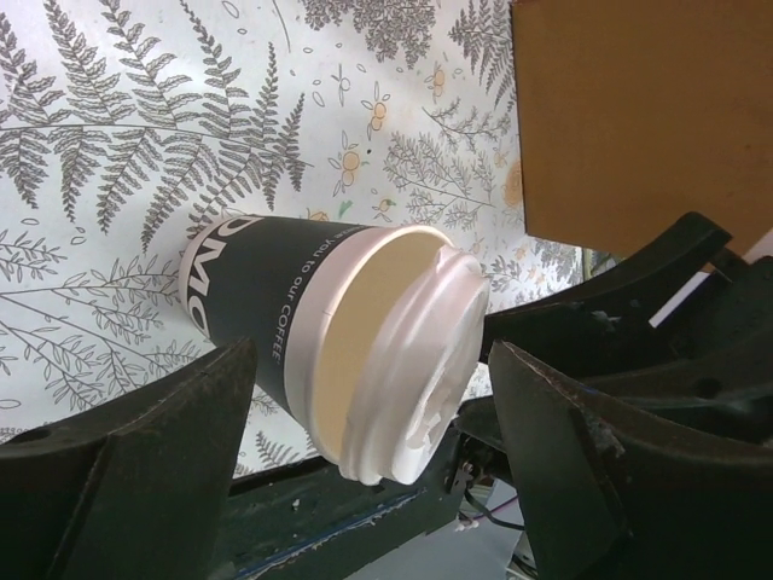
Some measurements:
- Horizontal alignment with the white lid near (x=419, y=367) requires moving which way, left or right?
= right
